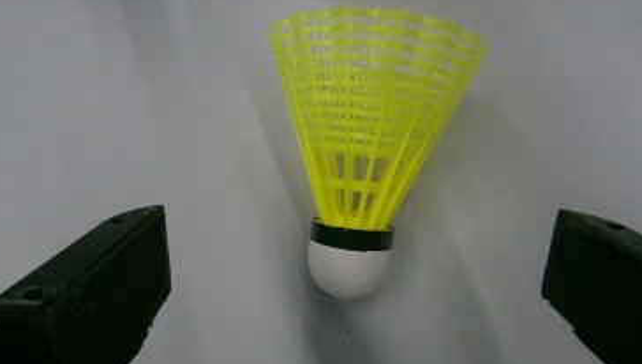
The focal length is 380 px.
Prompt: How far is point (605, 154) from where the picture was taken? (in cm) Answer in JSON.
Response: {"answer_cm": 13.5}

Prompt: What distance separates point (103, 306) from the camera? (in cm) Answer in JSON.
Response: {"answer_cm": 6.2}

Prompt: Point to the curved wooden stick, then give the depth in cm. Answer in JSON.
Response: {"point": null, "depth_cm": null}

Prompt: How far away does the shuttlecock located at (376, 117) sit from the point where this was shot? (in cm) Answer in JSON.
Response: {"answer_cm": 10.5}

